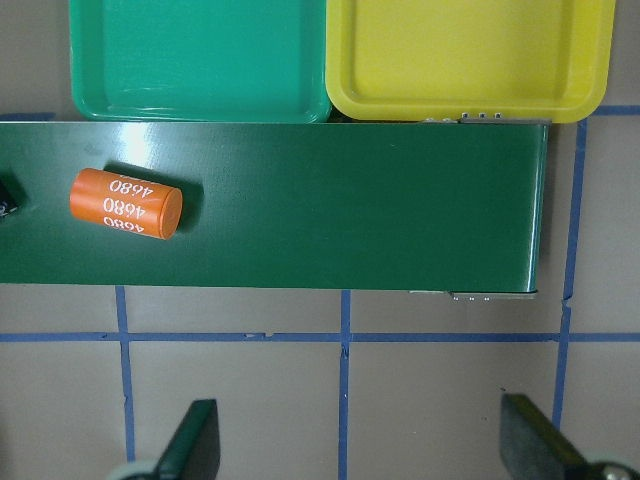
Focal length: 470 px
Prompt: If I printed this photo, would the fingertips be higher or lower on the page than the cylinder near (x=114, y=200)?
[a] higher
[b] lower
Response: b

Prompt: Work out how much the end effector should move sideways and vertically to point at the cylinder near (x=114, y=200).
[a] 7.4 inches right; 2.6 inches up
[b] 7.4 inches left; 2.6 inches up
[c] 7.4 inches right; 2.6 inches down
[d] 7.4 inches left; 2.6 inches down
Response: b

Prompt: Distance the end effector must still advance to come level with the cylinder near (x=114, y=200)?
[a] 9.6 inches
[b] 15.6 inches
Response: a

